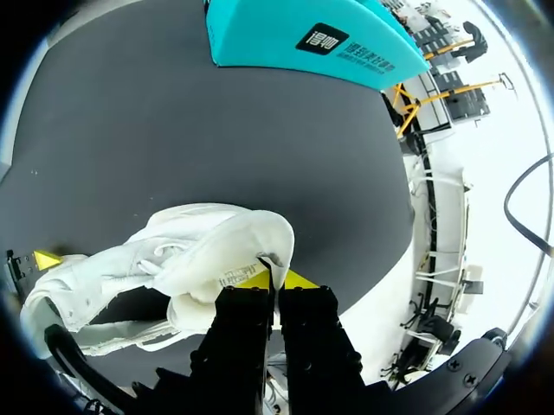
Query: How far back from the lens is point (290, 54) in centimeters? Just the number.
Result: 18.9
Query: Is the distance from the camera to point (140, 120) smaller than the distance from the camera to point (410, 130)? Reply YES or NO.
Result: YES
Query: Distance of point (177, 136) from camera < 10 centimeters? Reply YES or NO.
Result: NO
